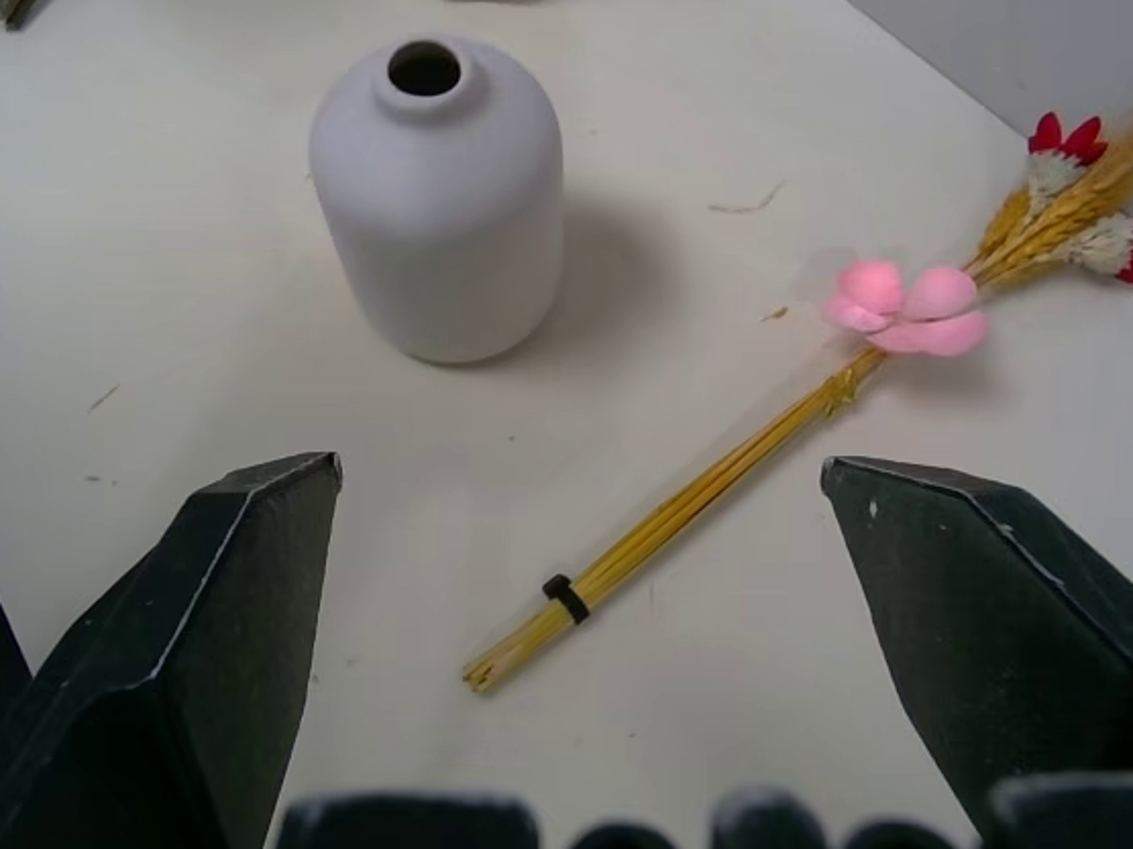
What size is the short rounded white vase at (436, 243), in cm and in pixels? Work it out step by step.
Physical span ~ 9.5 cm
Edge pixels: (436, 37), (436, 361)
Span in pixels = 361 - 37 = 324 px
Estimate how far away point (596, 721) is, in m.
0.214
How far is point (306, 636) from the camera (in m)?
0.089
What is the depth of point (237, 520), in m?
0.072
